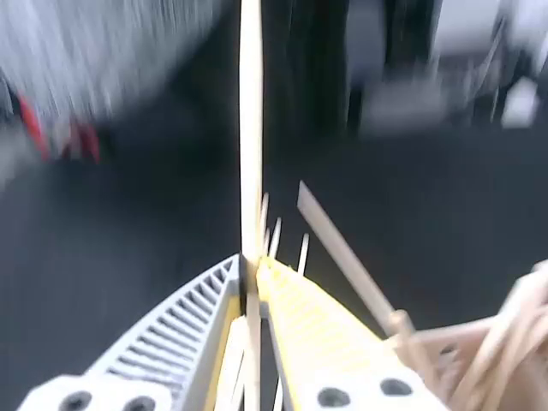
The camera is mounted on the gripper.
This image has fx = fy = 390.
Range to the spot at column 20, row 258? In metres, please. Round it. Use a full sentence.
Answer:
The spot at column 20, row 258 sits 0.47 m from the camera.
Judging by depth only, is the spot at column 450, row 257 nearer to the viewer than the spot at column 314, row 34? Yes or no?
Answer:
Yes.
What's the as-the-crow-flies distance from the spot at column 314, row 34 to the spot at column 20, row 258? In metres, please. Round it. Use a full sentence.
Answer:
Measured in 3D, the distance from the spot at column 314, row 34 to the spot at column 20, row 258 is 0.44 m.
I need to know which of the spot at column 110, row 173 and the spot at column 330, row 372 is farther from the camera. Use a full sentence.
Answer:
Of the spot at column 110, row 173 and the spot at column 330, row 372, the camera is farther from the spot at column 110, row 173.
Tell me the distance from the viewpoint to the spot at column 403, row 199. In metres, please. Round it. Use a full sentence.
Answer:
Measured from the camera, the spot at column 403, row 199 is 0.43 m away.
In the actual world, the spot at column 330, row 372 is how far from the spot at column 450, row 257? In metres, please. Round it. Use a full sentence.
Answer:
The estimated distance from the spot at column 450, row 257 to the spot at column 330, row 372 is 0.34 m.
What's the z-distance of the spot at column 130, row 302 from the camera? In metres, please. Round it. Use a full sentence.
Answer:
The spot at column 130, row 302 lies at roughly 0.40 m from the camera.
